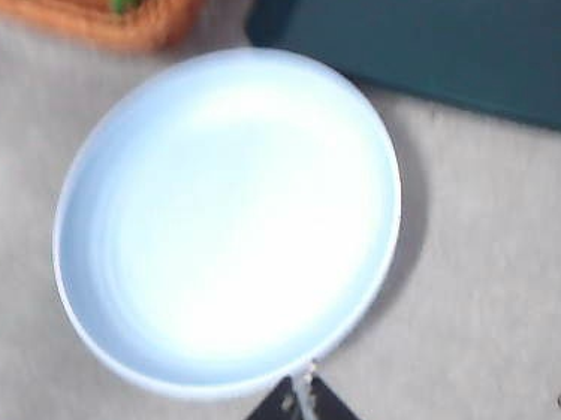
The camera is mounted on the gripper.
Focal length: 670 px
If you measured from the camera, would the empty blue plate at [231, 214] or the point at [527, 360] be closer? If it isn't there, say "not visible".
The point at [527, 360]
What's the depth to the point at [406, 241] (meters)?
0.355 m
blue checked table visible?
No
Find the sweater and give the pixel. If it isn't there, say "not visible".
not visible
How far into the scene is the point at [14, 272], counting from the camera (meters)?
0.418 m
